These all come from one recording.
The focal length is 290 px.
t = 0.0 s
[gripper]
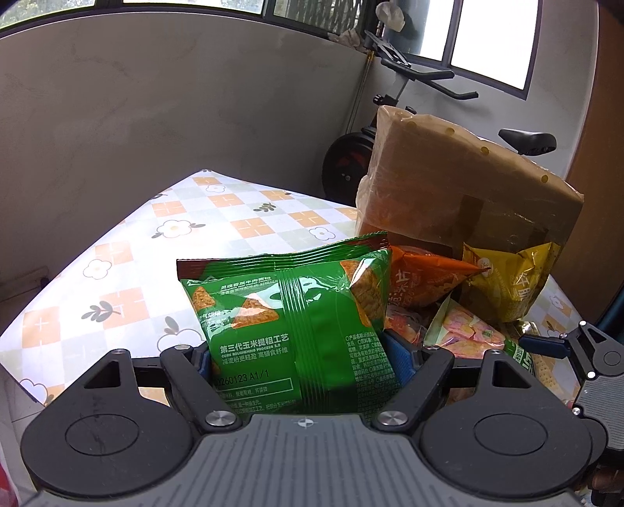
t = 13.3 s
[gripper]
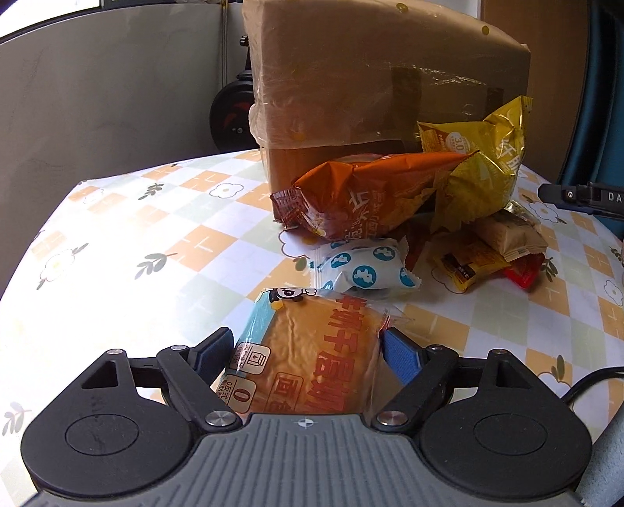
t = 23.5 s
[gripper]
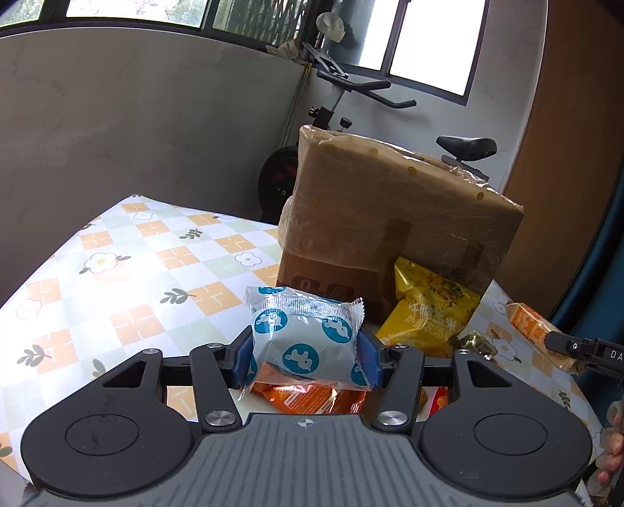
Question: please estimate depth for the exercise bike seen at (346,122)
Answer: 45.3 inches.

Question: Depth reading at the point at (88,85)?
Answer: 25.0 inches.

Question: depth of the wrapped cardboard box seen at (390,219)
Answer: 12.2 inches.

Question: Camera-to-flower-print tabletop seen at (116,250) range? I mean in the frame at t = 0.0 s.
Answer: 13.7 inches.

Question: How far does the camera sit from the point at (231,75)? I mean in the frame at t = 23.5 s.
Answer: 43.3 inches.

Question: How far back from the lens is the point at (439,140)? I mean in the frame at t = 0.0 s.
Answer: 10.6 inches.

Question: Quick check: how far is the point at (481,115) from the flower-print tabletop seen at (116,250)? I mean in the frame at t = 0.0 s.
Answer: 57.7 inches.

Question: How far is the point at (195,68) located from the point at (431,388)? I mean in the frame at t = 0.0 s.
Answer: 46.7 inches.

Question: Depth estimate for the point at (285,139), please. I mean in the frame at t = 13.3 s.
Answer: 9.0 inches.

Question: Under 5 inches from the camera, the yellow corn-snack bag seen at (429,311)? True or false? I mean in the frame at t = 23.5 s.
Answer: False.

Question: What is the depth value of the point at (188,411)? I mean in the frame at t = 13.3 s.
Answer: 2.5 inches.

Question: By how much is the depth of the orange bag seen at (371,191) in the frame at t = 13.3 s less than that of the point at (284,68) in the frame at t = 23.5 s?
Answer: 44.4 inches.

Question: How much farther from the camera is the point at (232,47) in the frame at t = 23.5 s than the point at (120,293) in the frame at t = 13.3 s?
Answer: 31.2 inches.

